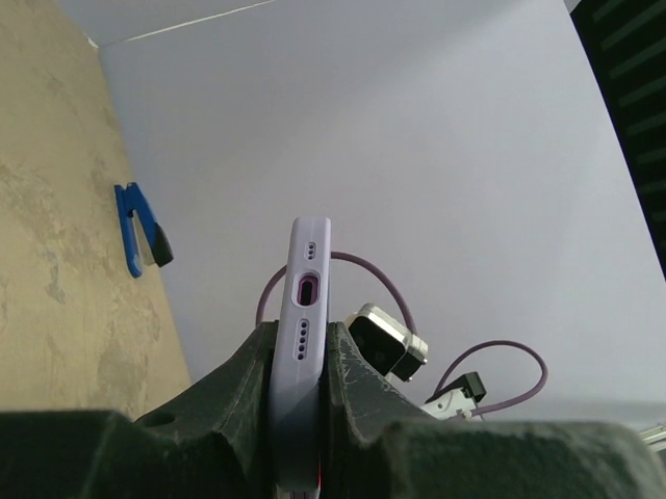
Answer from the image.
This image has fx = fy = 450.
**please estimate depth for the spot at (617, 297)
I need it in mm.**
863 mm

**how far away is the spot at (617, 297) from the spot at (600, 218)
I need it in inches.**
6.1 in

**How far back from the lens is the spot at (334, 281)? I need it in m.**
0.839 m

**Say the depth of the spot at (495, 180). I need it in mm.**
869 mm

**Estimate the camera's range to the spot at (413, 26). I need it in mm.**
885 mm

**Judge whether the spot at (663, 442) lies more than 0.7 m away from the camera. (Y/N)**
Y

